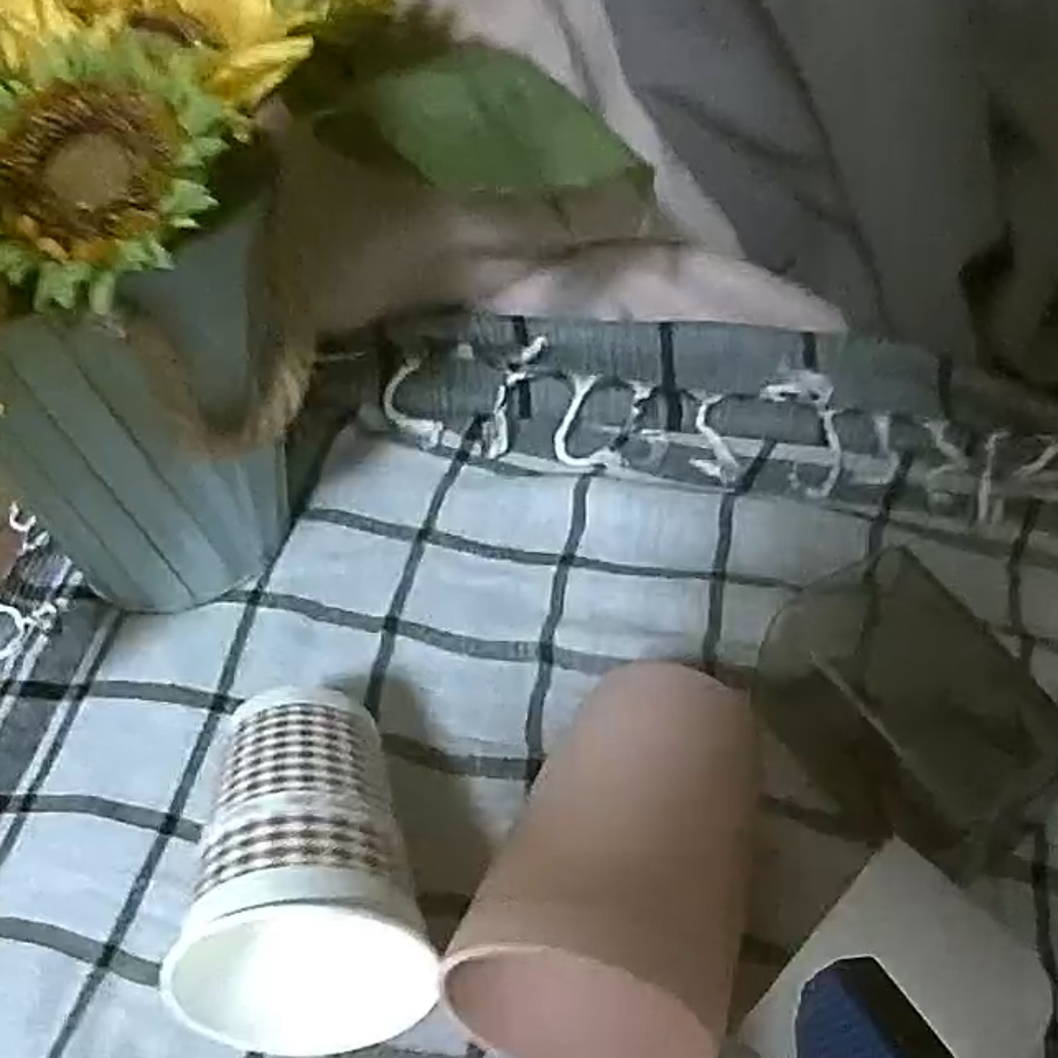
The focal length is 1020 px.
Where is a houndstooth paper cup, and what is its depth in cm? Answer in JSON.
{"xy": [305, 946], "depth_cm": 25.4}
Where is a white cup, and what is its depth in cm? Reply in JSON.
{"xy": [964, 969], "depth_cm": 20.6}
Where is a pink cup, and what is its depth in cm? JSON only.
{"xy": [599, 946], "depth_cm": 21.7}
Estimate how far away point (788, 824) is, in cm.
30.6
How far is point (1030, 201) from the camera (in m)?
0.295
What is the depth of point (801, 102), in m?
0.333
